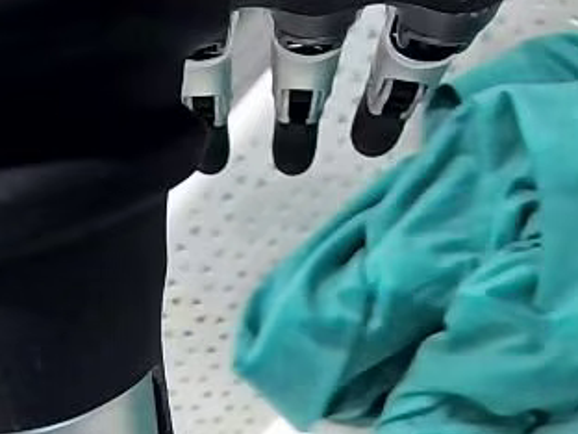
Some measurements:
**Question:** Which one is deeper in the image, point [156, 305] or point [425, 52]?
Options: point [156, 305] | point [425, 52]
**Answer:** point [425, 52]

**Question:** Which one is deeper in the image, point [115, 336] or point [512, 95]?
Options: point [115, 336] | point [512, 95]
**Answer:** point [512, 95]

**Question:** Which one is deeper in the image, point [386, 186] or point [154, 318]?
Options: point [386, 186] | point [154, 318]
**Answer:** point [386, 186]

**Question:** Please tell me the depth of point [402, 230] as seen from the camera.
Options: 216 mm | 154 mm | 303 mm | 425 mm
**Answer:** 216 mm

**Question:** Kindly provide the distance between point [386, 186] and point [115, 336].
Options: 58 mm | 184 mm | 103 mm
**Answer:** 184 mm

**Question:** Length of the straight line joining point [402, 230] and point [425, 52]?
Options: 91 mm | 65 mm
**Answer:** 91 mm

